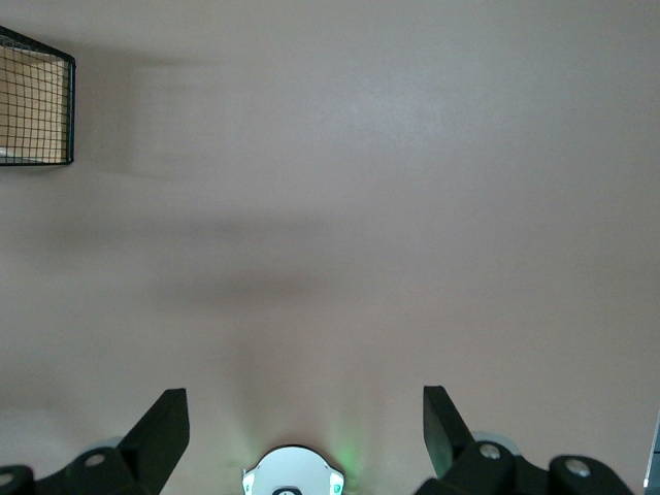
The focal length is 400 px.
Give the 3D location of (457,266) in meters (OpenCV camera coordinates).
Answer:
(0.206, 0.029, 0.657)

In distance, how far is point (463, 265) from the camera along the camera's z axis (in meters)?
0.657

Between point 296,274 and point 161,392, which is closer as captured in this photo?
point 296,274

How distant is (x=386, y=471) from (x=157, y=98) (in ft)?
2.493

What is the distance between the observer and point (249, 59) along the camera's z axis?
23.03 inches

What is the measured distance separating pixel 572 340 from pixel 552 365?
0.184ft

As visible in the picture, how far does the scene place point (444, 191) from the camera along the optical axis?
629mm

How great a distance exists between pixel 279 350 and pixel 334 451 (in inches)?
8.96

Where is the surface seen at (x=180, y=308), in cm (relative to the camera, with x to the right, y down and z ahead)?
(-25.5, 10.0, 67.0)

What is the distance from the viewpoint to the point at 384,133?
0.610 meters

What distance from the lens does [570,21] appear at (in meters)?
0.573

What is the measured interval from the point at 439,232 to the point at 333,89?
0.277m

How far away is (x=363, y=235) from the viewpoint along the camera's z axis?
2.116 feet

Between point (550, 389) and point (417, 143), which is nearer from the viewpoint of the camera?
point (417, 143)

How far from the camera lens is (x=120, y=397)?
27.82 inches

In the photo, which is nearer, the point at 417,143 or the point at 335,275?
the point at 417,143

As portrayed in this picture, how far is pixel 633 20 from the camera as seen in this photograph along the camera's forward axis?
572 millimetres

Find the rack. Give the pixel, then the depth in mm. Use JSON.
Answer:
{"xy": [37, 99], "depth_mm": 541}
